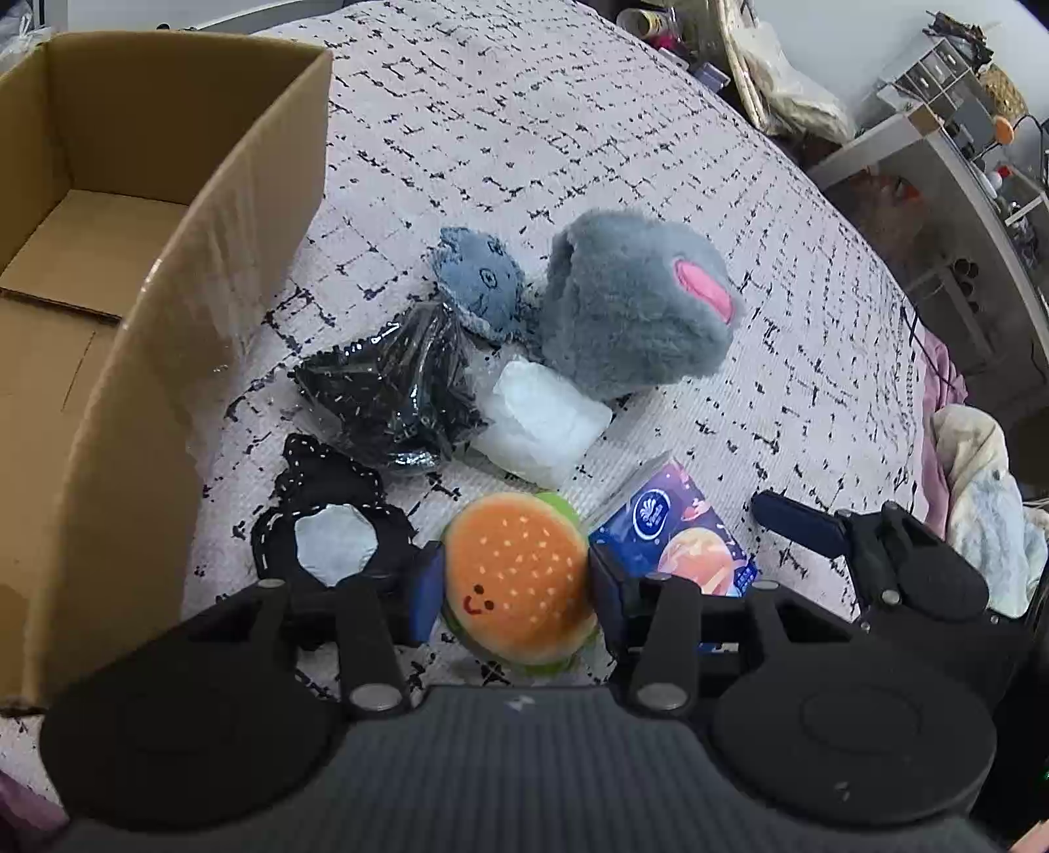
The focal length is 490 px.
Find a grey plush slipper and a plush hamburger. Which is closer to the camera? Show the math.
Grey plush slipper: pixel (636, 302), depth: about 15.6 cm
Plush hamburger: pixel (518, 584), depth: about 13.1 cm
Compare the depths: 13.1 < 15.6
Closer to the camera: plush hamburger
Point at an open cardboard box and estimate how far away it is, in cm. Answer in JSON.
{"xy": [197, 217], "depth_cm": 8.1}
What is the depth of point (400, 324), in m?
0.171
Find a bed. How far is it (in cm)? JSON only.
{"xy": [809, 285], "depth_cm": 36.3}
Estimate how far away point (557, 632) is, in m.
0.129
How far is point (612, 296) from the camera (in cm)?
15.9
